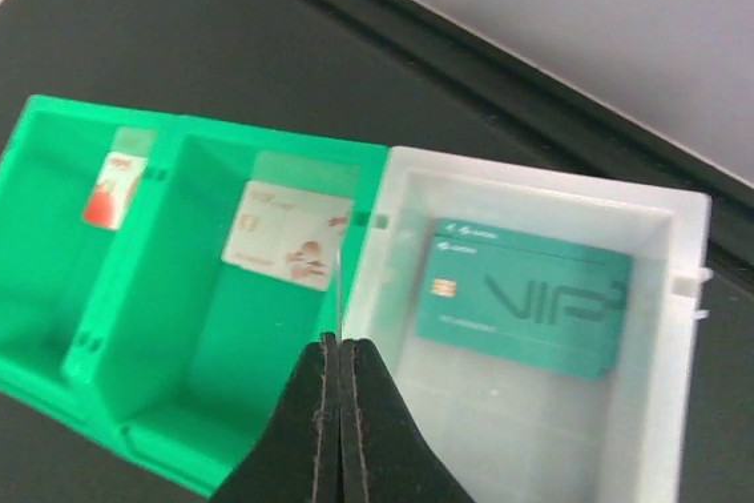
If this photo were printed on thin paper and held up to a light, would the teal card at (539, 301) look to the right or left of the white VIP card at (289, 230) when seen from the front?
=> right
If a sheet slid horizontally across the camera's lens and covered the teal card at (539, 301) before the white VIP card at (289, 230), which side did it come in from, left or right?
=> right
